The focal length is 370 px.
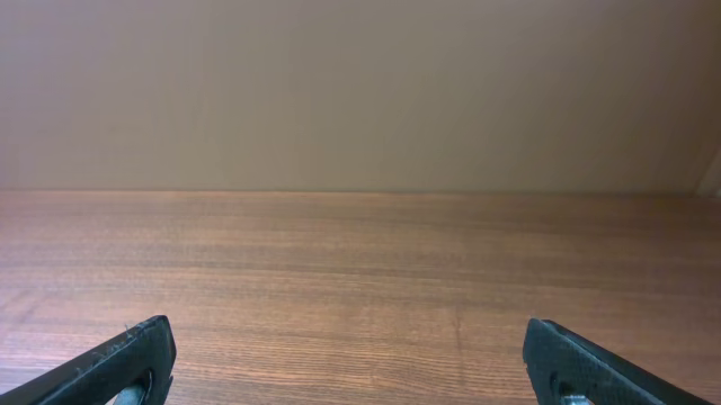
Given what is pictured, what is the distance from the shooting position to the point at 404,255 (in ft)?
1.504

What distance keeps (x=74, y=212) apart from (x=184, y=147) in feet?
0.661

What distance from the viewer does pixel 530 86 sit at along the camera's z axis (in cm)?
53.5

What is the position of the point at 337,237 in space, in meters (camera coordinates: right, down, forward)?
(-0.027, 0.050, 0.502)

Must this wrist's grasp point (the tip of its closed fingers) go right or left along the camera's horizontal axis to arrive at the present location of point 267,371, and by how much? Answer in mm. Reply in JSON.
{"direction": "left", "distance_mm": 75}

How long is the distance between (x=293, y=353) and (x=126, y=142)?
520 millimetres

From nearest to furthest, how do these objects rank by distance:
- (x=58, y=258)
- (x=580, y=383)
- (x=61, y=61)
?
(x=580, y=383) < (x=58, y=258) < (x=61, y=61)

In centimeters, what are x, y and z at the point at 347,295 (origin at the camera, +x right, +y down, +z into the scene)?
(-1.0, 10.1, 39.4)

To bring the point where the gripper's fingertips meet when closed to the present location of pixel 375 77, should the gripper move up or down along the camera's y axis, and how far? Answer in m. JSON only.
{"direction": "up", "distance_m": 0.221}

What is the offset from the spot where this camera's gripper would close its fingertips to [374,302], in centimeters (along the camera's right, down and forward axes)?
(1.9, 7.1, 28.7)

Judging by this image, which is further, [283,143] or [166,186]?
[166,186]

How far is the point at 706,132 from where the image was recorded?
0.543 metres

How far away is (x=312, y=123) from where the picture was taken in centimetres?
58.8

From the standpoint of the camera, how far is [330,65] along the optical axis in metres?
0.546

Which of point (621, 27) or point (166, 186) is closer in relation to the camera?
point (621, 27)

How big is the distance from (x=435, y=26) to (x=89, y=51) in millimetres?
531

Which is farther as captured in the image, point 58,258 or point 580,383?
point 58,258

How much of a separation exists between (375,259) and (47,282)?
0.388 m

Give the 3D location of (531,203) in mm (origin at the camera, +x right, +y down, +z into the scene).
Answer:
(278, 3, 581)

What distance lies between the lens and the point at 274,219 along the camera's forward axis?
1.809ft

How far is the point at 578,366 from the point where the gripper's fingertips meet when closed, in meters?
0.050

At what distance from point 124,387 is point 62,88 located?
717 mm

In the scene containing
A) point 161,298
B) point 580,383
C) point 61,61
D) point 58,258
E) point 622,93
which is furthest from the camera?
point 61,61

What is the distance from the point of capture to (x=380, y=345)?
0.331 metres

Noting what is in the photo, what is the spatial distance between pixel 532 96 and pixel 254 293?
47.5cm

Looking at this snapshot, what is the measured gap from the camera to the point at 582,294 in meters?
0.384

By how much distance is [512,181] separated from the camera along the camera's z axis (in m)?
0.604
